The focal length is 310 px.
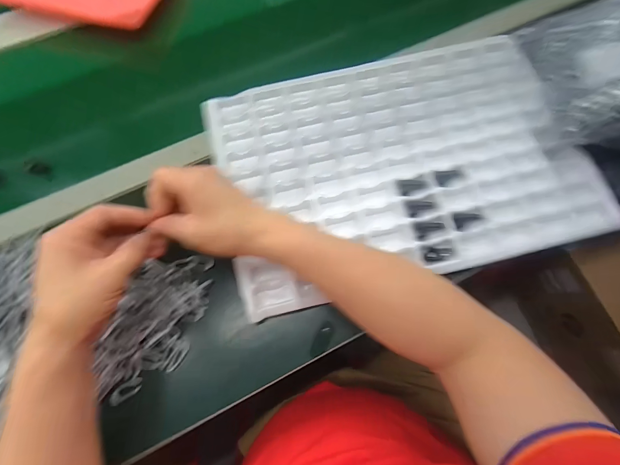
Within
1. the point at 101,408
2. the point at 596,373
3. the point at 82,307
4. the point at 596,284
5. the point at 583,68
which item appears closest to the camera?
the point at 82,307

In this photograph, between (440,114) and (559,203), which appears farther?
(440,114)

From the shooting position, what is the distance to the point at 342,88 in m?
0.450

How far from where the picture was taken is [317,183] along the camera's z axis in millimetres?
406

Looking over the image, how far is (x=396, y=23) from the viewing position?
36.35 inches

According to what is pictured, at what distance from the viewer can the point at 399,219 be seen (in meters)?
0.381

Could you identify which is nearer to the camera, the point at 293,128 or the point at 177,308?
the point at 177,308

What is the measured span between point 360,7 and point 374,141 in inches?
30.07

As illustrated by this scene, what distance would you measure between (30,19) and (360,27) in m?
0.818

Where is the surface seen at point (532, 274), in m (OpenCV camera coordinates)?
(0.727, 0.134, 1.002)

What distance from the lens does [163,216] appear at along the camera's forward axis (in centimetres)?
31.2

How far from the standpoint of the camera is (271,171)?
1.361 ft

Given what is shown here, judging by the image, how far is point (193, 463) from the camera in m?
0.601

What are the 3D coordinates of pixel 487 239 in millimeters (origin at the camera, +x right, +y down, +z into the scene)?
(212, 8, 367)

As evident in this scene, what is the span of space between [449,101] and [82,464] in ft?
1.908

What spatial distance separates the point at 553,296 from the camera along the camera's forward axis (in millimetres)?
932

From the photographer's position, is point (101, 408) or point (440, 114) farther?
point (440, 114)

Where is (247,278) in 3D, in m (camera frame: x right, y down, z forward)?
(-0.073, 0.053, 0.362)

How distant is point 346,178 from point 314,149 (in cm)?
6.3

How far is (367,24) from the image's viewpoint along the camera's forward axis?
95.6cm

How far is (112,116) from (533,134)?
860 millimetres

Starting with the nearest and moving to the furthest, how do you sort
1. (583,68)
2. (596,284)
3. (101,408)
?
1. (101,408)
2. (583,68)
3. (596,284)

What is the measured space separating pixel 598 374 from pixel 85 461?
1.126 metres
